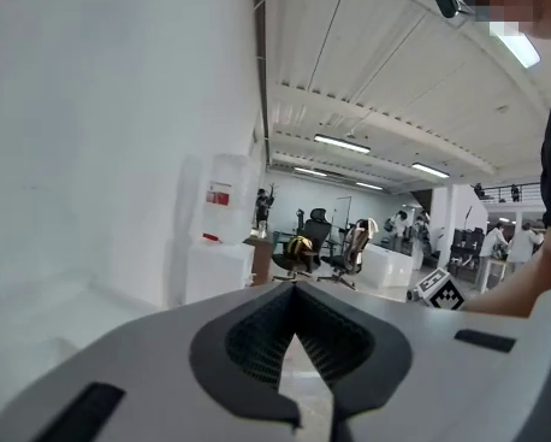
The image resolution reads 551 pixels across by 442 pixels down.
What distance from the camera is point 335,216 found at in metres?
5.074

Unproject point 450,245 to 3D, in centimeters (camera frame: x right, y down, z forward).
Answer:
(532.0, 94.5, 416.1)

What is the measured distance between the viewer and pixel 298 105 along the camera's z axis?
9.046 ft

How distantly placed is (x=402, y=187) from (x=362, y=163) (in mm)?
1769

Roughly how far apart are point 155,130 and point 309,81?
2433mm

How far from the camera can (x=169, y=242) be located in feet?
3.073

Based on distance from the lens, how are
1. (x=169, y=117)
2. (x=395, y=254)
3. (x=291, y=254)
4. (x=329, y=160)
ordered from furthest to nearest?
(x=329, y=160)
(x=395, y=254)
(x=291, y=254)
(x=169, y=117)

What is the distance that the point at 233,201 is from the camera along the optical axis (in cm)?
86.7

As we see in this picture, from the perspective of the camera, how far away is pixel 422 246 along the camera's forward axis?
4199 millimetres

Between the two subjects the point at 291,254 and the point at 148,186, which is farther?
the point at 291,254

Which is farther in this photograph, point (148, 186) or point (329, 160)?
point (329, 160)

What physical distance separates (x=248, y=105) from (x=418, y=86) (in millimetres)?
2298

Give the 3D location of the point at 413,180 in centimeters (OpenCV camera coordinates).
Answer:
(440.2, -120.4, 472.7)

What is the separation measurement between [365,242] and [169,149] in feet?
8.591

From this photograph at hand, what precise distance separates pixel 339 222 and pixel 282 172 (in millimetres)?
2308

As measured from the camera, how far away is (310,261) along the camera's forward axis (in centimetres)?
226.4

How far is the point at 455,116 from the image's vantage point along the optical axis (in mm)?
1748

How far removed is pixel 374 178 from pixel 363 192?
1.837 feet

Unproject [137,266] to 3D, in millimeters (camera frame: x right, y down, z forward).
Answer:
(-593, 211, 693)

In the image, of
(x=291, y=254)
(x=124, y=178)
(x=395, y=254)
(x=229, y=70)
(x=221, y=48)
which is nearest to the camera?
(x=124, y=178)

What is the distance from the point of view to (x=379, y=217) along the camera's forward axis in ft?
16.896

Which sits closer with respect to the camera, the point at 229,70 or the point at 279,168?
the point at 229,70

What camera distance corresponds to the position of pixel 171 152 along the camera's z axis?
78.3 centimetres
